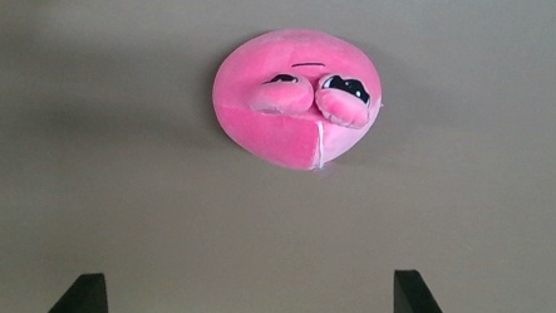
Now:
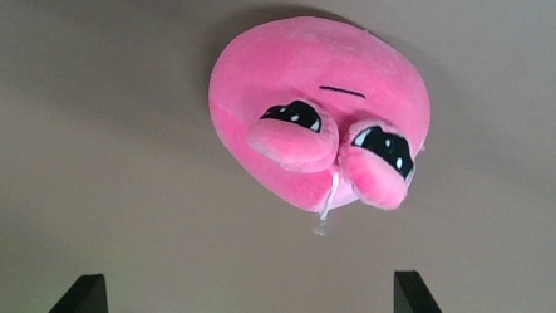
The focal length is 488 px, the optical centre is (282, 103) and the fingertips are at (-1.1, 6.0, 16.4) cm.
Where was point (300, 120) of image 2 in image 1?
[283, 80]
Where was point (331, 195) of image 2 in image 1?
[321, 141]
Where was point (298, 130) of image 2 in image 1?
[282, 83]
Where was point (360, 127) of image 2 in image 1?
[325, 78]
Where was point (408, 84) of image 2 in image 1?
[354, 55]
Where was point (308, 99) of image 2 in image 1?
[285, 72]
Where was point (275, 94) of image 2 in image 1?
[262, 79]
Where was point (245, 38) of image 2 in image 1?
[232, 56]
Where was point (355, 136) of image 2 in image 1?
[323, 83]
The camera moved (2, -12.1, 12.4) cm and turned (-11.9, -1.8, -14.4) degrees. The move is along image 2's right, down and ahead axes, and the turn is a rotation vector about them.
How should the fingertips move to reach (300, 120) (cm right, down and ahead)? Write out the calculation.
Same point in image 1: (283, 80)
Lens distortion: small
Corrected for the turn = (283, 80) rotated by (11.9, 1.8, 14.4) degrees = (317, -20)
Parallax in y = -20 - 120 = -140 px
Pixels from centre = -20 - 103 = -123 px
Depth = (focal length · move down - pixels from centre · move ahead) / parallax = (488 · (-12.1) - (-123) · 12.4) / (-140) = (-5904.8 - (-1525.2)) / (-140) = -4379.6 / (-140) = 31.3 cm
Right of the camera = (x - centre x) · depth / focal length = (300 - 282) · 31.3 / 488 = 1.2 cm
Down from the camera = (y - centre y) · depth / focal length = (120 - 103) · 31.3 / 488 = 1.1 cm
Offset = (right, down, depth) - fingertips = (1.2, 1.1, 31.3) - (-1.1, 6.0, 16.4) = (2.3, -4.9, 14.9) cm
Would closing now pinch that exact spot? no
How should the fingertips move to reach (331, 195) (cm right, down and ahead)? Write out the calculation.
Same point in image 1: (321, 141)
Lens distortion: small
Corrected for the turn = (321, 141) rotated by (11.9, 1.8, 14.4) degrees = (339, 51)
Parallax in y = 51 - 195 = -144 px
Pixels from centre = 51 - 103 = -52 px
Depth = (focal length · move down - pixels from centre · move ahead) / parallax = (488 · (-12.1) - (-52) · 12.4) / (-144) = (-5904.8 - (-644.8)) / (-144) = -5260 / (-144) = 36.5 cm
Right of the camera = (x - centre x) · depth / focal length = (331 - 282) · 36.5 / 488 = 3.7 cm
Down from the camera = (y - centre y) · depth / focal length = (195 - 103) · 36.5 / 488 = 6.9 cm
Offset = (right, down, depth) - fingertips = (3.7, 6.9, 36.5) - (-1.1, 6.0, 16.4) = (4.8, 0.9, 20.1) cm
Would closing now pinch that exact spot? no
